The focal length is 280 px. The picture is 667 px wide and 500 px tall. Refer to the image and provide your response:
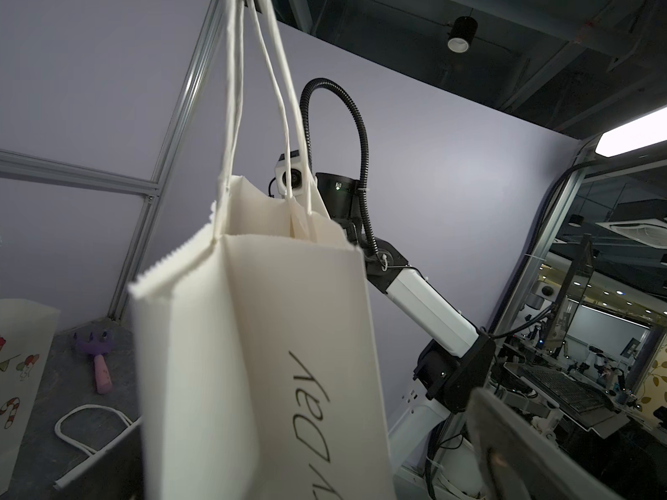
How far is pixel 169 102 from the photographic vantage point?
29.88 inches

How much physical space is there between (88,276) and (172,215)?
0.834ft

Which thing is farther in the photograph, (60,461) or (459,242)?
(459,242)

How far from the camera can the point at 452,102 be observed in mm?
738

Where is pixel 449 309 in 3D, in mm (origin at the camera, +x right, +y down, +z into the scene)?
(172, 82, 424)

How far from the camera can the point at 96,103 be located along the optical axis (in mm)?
579

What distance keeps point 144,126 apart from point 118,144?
0.09 m

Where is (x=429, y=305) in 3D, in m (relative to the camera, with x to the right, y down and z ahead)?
(0.138, 0.075, 0.412)

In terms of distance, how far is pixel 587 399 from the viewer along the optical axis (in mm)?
706

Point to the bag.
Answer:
[246,345]

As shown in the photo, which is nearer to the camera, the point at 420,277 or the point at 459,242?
the point at 420,277

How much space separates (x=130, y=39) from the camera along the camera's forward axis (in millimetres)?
595

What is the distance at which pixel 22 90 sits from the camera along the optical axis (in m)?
0.46

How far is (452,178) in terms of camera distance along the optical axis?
2.446 feet

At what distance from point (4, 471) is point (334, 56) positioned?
0.98m

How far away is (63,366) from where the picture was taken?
1.976 feet

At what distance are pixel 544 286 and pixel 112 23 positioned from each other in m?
1.10

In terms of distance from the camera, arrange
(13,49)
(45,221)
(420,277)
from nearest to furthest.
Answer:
(420,277)
(13,49)
(45,221)
